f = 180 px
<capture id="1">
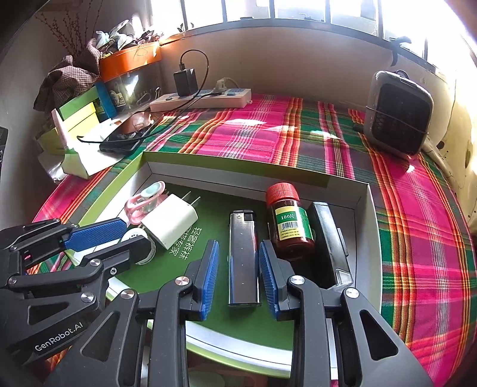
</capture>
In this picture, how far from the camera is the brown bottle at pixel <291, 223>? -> 11.6 cm
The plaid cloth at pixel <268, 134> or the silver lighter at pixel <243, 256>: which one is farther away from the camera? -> the plaid cloth
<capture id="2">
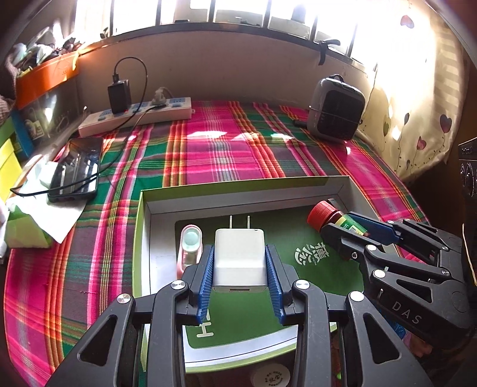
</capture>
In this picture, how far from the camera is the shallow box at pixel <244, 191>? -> 17.9 cm
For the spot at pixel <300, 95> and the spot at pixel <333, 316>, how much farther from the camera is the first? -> 39.1 cm
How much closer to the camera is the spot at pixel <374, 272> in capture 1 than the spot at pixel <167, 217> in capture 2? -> 8.5 cm
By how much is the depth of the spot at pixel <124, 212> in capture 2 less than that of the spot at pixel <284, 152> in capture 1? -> 5.5 cm
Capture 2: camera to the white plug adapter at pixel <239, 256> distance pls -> 10.4 cm
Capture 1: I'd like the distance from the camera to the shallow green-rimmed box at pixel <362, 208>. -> 13.0 cm
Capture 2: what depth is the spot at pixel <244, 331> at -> 11.4 cm
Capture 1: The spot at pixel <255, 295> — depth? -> 10.4 cm
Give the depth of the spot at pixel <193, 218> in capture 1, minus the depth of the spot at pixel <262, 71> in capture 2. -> -24.4 cm
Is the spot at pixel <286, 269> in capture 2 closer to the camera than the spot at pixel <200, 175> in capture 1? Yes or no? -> yes
